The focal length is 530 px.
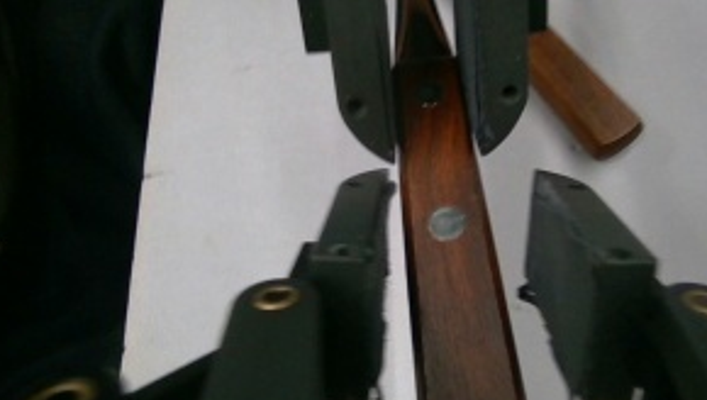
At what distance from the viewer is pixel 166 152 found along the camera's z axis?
170 mm

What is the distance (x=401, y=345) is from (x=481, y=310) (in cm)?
6.6

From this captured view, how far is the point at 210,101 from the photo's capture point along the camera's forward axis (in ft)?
0.567

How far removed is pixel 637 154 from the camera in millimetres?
143

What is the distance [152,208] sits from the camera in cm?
16.4

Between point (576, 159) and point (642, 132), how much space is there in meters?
0.021

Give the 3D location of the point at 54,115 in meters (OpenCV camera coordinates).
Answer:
(-0.136, -0.039, 0.255)

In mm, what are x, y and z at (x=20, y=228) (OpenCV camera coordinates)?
(-144, 12, 246)

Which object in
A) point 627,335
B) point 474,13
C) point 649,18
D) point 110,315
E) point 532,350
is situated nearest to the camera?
point 627,335

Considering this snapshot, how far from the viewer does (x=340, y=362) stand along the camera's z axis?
71 mm

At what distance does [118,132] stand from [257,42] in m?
0.104

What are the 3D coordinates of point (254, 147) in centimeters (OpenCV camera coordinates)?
(-3.0, -1.6, 16.5)

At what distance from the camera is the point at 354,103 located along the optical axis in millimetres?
90

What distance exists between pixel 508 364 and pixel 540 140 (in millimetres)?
91

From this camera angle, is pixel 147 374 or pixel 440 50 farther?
pixel 147 374

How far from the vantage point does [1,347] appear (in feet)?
0.784

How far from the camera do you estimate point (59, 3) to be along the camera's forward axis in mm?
269

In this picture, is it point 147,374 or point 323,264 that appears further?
point 147,374

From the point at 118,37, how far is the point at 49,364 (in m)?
0.148

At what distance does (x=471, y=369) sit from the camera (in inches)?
2.94

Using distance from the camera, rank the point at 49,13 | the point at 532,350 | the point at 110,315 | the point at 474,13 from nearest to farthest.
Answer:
the point at 474,13, the point at 532,350, the point at 110,315, the point at 49,13

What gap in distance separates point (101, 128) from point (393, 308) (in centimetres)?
17.6

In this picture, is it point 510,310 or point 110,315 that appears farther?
point 110,315
